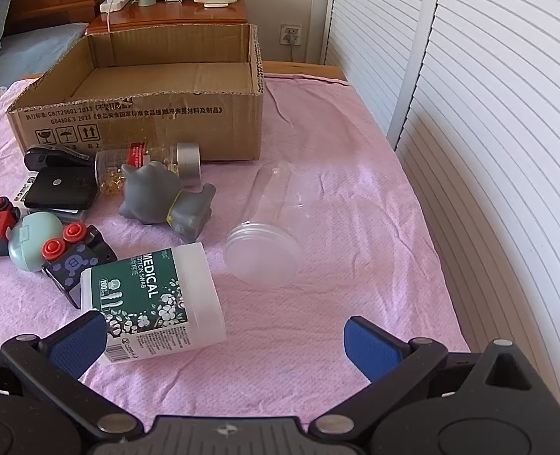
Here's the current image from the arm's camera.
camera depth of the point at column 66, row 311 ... 230 mm
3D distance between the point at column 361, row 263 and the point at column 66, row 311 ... 229 mm
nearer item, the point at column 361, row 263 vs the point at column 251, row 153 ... the point at column 361, row 263
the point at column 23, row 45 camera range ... 810 mm
